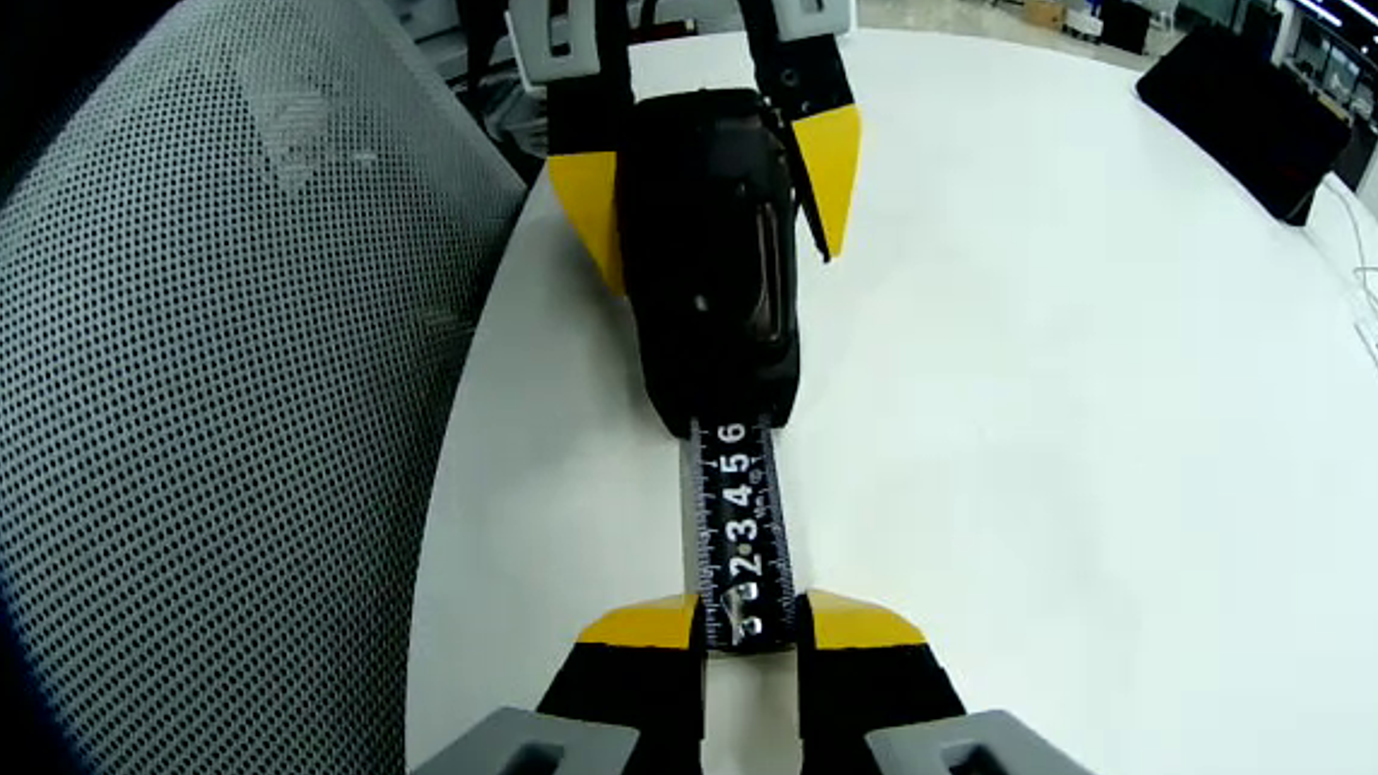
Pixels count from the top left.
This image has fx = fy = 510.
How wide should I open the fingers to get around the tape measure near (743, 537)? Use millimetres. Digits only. 23
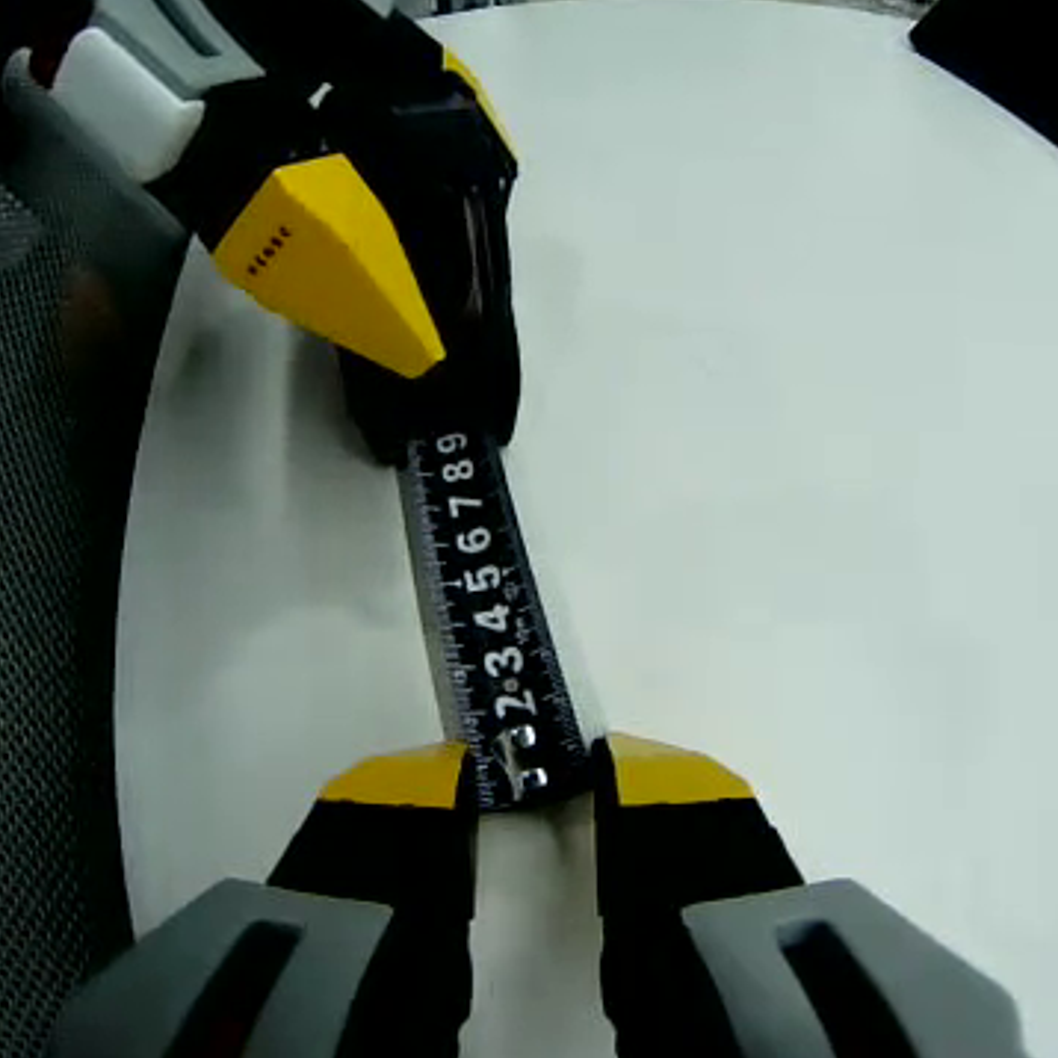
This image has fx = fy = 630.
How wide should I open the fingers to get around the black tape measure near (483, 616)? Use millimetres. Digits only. 24
